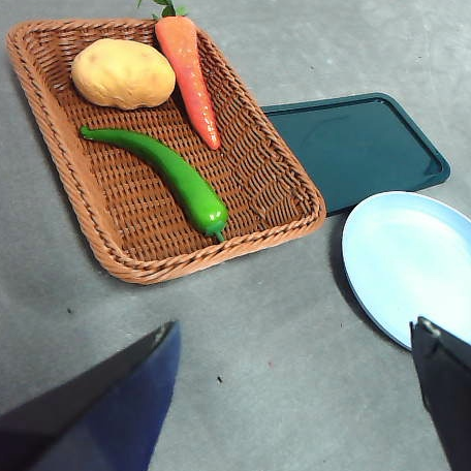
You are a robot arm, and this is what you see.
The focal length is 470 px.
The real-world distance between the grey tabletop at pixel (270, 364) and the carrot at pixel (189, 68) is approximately 29.4 cm.
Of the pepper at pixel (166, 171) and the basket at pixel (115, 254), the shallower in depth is the basket.
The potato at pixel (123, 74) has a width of 6.2 cm.
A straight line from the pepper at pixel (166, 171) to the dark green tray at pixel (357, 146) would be 25.4 cm long.
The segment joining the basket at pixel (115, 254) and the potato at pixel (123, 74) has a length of 19.4 cm.
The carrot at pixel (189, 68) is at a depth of 46.3 cm.
